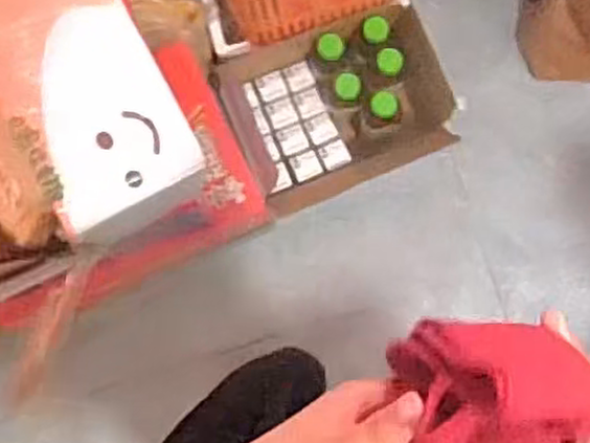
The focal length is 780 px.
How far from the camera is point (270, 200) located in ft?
4.353

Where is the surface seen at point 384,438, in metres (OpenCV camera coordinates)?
(0.036, 0.086, 0.315)

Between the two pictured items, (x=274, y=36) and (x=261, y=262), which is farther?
(x=261, y=262)

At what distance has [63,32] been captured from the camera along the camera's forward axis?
64.1 centimetres

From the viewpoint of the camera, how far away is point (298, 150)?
4.313 feet

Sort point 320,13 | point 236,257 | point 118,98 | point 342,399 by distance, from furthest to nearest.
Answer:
point 236,257
point 320,13
point 118,98
point 342,399

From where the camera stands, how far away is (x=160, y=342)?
1415 millimetres

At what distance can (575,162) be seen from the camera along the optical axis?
138.4 cm

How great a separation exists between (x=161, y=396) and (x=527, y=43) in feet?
3.042

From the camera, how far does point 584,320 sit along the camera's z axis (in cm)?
138.6

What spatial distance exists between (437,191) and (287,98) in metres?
0.315

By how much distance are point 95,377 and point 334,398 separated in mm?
1143

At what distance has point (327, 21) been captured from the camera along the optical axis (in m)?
1.243

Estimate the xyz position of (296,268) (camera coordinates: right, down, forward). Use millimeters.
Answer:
(3, 82, 1378)

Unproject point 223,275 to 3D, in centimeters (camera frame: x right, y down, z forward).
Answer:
(-12.4, 9.4, 136.9)

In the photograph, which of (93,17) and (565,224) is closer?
(93,17)

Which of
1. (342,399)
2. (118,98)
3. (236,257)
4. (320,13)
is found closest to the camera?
(342,399)

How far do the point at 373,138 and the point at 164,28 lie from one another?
44.0cm

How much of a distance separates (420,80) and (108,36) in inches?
28.02

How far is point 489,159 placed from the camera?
1.391 m

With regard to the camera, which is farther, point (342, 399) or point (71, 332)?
point (71, 332)

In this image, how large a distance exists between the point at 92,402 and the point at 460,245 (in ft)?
2.344

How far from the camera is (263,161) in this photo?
3.969 ft
